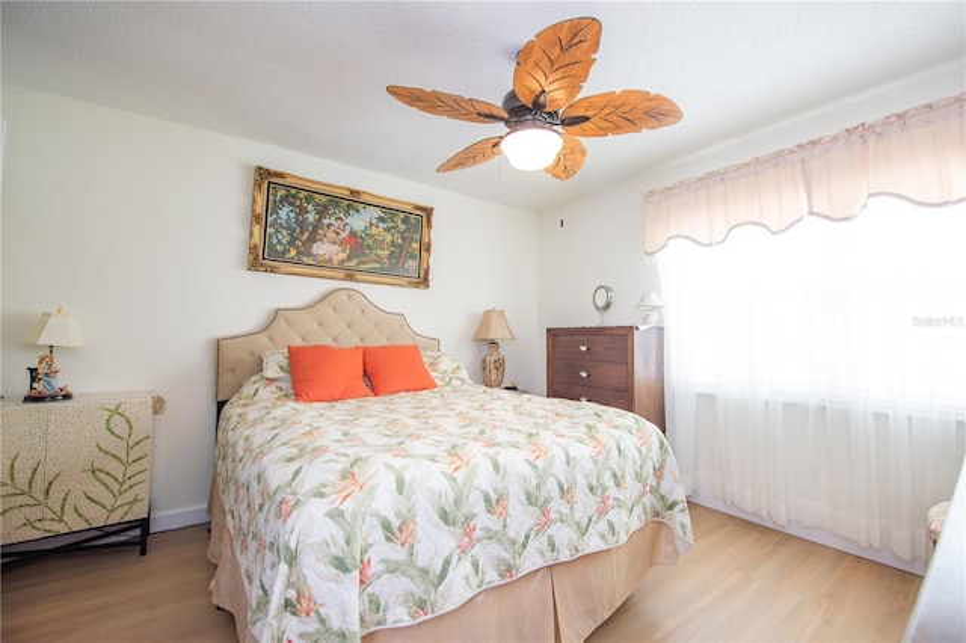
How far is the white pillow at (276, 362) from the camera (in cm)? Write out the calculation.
Endpoints: (275, 350), (275, 379)
Actual size ≈ 18.3 cm
Size in the image = 379 − 350 = 29 px
Focal length ≈ 390 px
Depth = focal length × actual size / size in the image = 390 × 18.3 / 29 = 246.1 cm
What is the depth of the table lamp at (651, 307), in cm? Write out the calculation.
Endpoints: (649, 291), (649, 327)
Actual size ≈ 26.7 cm
Size in the image = 327 − 291 = 36 px
Depth = focal length × actual size / size in the image = 390 × 26.7 / 36 = 289.2 cm
